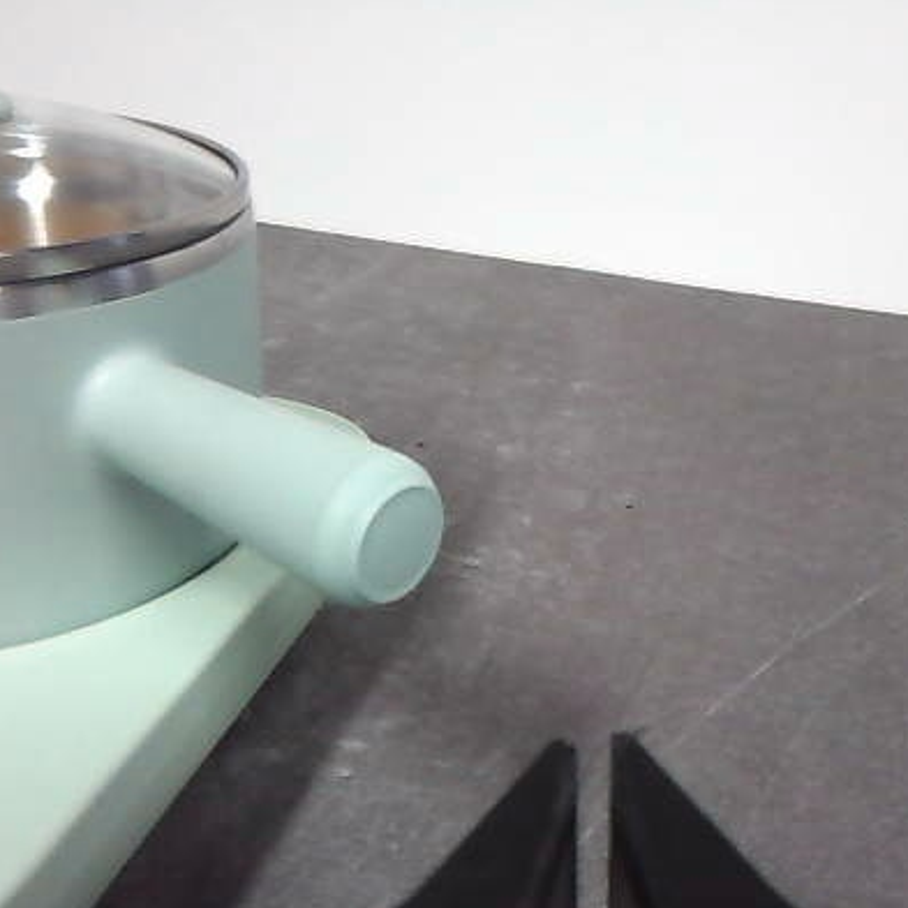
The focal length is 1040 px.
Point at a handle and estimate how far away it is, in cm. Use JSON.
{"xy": [343, 509], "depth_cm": 19.3}
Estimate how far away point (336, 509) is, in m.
0.193
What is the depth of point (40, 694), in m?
0.234
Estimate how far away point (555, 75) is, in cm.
67.3
